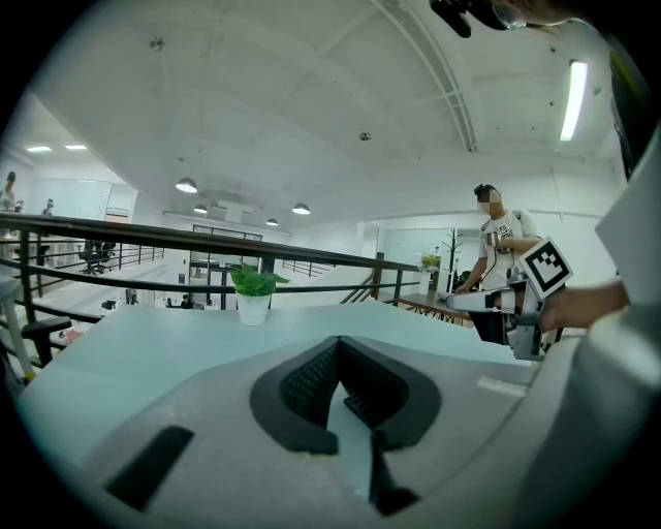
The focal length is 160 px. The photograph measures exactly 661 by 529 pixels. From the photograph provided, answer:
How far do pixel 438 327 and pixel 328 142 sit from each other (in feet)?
12.531

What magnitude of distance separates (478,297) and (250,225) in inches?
281.33

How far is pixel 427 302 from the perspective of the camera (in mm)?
1117

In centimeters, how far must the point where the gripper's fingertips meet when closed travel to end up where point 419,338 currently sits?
50.0

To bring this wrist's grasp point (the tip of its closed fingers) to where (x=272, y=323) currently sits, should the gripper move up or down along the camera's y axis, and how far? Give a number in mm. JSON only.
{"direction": "down", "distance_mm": 147}

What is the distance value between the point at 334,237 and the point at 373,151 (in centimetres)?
289.8

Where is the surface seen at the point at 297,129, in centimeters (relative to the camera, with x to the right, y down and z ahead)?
(-77.4, -272.6, 260.8)

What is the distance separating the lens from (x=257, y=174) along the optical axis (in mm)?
4142

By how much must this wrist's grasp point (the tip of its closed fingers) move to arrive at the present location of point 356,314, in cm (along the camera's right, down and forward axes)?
(8.7, 18.3, 56.2)

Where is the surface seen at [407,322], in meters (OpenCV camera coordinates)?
(0.307, 0.262, 0.608)

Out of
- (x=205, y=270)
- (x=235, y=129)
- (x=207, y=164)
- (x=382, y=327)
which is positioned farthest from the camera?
(x=205, y=270)

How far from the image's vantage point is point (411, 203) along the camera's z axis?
301.4cm

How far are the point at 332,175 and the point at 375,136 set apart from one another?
1.842 m

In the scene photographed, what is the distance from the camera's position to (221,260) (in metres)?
6.309

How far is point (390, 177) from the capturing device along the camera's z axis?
3354mm

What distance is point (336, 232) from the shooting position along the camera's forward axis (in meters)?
5.188

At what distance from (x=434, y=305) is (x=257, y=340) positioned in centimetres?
114.9

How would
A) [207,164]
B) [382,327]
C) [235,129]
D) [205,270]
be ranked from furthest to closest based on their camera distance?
[205,270], [207,164], [235,129], [382,327]

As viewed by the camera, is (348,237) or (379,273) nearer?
(379,273)

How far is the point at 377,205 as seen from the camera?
142.14 inches

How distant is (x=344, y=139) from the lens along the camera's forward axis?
2857mm

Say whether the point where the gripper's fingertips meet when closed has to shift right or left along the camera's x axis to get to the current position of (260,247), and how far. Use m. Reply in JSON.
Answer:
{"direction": "left", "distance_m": 0.353}

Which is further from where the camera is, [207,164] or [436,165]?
[207,164]

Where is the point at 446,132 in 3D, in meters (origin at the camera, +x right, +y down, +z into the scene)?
(2.070, -2.407, 2.031)

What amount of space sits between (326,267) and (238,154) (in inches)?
171.30

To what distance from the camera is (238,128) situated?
7.837 ft
